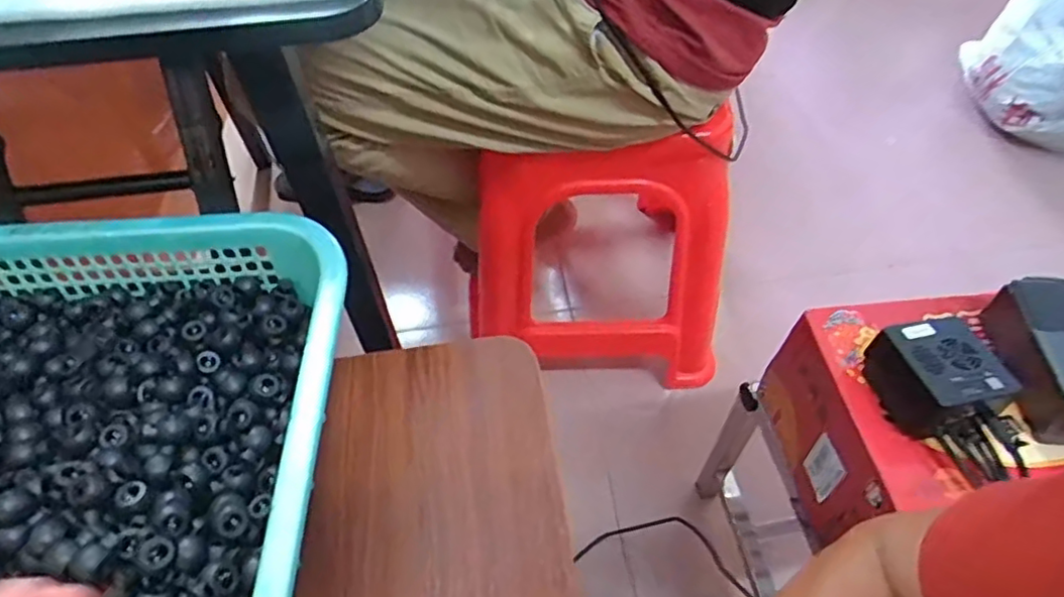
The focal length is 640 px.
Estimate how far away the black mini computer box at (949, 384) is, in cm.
50.7
